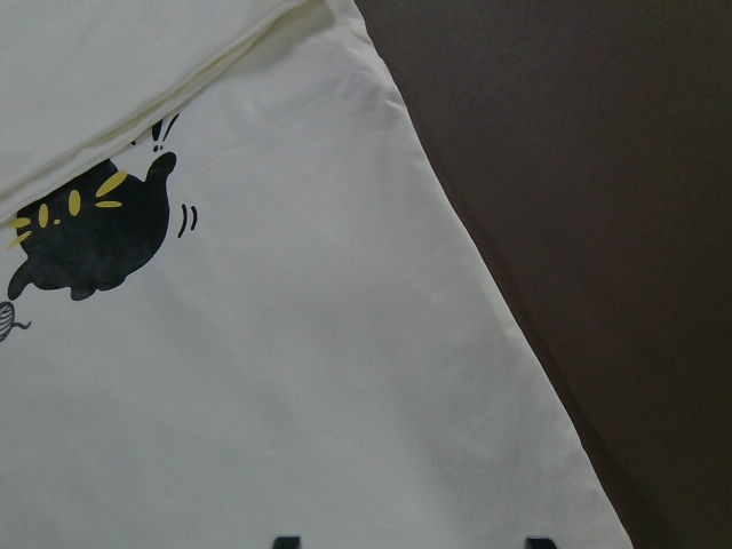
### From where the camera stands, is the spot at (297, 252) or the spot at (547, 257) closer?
spot at (547, 257)

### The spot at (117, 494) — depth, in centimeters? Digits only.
31.6

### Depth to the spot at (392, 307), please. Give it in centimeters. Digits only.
28.7

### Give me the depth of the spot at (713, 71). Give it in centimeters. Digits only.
26.1

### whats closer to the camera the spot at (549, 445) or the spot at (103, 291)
spot at (549, 445)

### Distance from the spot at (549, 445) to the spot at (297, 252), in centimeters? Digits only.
16.9

